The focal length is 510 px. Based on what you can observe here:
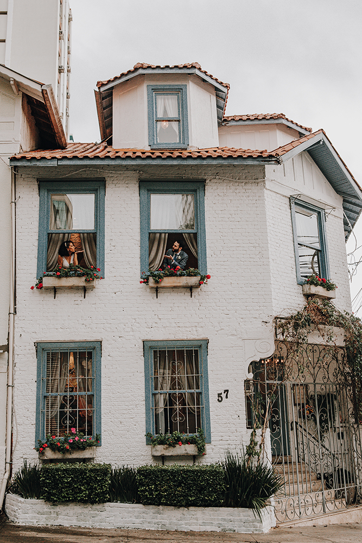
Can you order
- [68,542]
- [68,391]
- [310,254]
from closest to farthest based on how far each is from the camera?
[68,542], [68,391], [310,254]

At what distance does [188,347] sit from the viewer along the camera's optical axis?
9945mm

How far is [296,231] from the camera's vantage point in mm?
11281

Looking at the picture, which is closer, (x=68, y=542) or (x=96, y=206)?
(x=68, y=542)

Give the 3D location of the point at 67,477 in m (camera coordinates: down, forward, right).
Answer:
(3.56, 8.78, -1.98)

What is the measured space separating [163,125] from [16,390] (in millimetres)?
6864

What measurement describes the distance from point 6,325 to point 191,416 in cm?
399

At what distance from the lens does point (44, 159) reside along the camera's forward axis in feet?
32.8

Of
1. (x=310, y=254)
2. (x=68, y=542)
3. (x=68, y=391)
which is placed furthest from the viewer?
(x=310, y=254)

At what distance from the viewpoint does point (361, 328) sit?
11.1 meters

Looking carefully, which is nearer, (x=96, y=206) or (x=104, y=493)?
(x=104, y=493)

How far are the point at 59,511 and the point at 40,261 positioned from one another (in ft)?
15.2

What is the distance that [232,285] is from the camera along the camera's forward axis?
10258 millimetres

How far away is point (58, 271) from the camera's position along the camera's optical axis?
32.6 feet

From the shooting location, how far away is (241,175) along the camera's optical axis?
1086 cm

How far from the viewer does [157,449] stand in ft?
30.2

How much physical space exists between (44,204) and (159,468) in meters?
5.61

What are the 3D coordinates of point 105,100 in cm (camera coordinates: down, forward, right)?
(-446, 1317, -198)

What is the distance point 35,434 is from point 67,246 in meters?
3.69

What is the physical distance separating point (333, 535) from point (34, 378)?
20.4 feet

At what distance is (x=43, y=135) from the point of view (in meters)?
12.5

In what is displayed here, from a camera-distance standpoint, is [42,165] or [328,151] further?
[328,151]

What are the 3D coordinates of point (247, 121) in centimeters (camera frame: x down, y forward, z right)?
(-418, 1409, 184)
